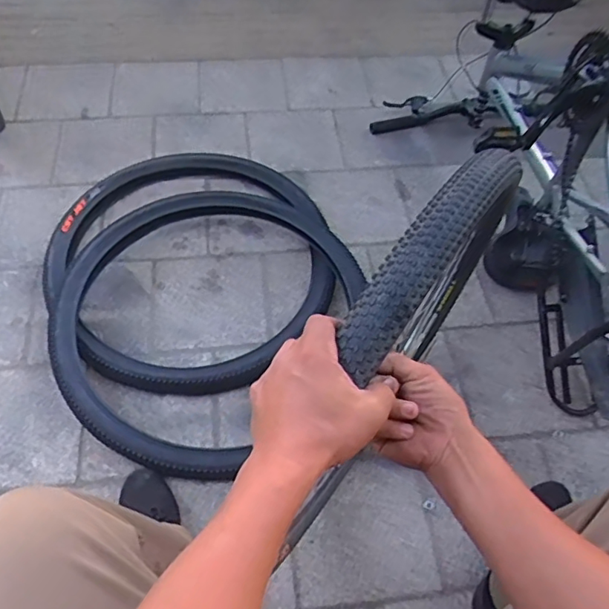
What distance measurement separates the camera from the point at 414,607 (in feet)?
2.976

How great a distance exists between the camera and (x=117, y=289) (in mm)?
1206

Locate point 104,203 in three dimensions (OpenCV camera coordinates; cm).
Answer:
(-47.3, -24.0, 129.7)

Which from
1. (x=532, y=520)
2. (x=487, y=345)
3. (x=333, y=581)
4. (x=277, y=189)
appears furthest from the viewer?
(x=277, y=189)

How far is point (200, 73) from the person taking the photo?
60.11 inches

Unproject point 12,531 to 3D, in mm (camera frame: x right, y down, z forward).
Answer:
(-239, 186, 449)

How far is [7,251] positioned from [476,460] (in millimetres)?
1131

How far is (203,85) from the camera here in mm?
1507

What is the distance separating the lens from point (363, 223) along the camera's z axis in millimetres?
1311

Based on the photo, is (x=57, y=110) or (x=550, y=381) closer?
(x=550, y=381)

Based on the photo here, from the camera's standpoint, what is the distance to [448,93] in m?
1.533

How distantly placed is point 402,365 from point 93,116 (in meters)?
1.248

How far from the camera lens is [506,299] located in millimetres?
1237

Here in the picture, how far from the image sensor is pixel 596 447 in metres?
1.059

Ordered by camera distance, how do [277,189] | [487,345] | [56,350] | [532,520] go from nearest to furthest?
[532,520] < [56,350] < [487,345] < [277,189]

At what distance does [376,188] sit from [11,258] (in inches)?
34.31

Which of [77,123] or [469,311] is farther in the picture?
[77,123]

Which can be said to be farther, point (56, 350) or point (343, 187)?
point (343, 187)

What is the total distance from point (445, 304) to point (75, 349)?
28.15 inches

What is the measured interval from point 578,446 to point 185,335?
81.3 centimetres

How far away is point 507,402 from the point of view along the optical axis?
1100 mm

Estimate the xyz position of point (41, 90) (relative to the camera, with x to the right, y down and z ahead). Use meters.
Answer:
(-0.690, -0.563, 1.443)

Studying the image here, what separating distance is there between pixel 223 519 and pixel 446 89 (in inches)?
57.60
